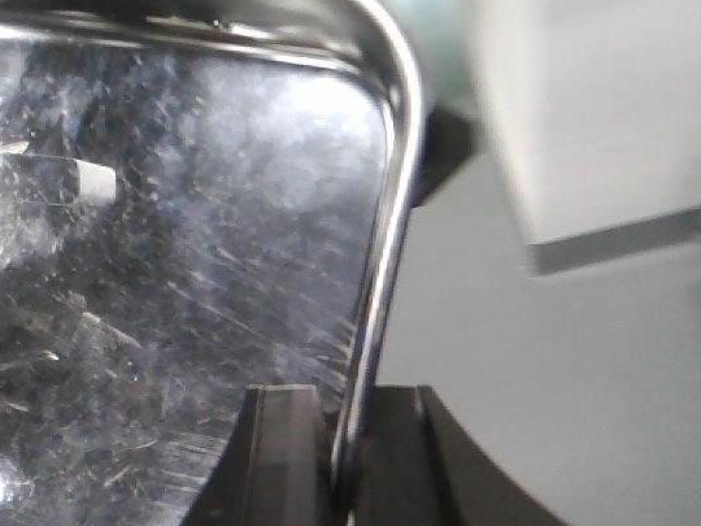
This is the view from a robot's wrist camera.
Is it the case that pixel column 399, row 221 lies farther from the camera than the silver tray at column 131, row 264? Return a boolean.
false
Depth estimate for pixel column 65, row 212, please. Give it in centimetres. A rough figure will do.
It's roughly 17 centimetres from the lens.
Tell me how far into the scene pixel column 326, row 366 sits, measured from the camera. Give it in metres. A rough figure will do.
It's about 0.15 metres away.
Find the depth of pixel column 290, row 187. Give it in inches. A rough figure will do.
Its depth is about 6 inches.
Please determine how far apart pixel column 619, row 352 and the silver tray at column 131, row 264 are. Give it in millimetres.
Estimated: 1136 millimetres.
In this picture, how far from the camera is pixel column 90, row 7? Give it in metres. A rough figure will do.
Pixel column 90, row 7 sits about 0.17 metres away.
